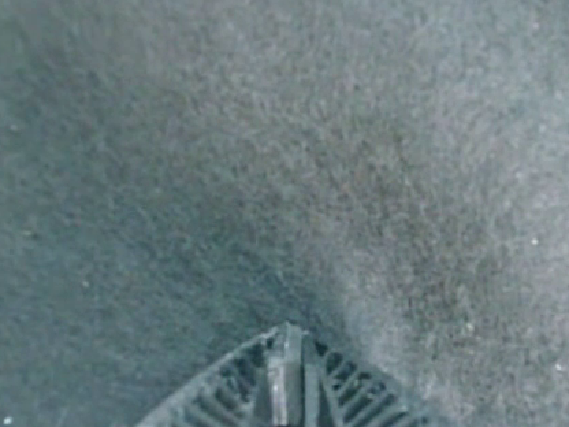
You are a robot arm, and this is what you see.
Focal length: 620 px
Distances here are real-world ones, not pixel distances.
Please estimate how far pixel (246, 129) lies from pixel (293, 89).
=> About 1.3 cm.
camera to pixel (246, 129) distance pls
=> About 12.7 cm.
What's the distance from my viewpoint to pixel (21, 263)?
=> About 11.9 cm.
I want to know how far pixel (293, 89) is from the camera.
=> About 12.9 cm.
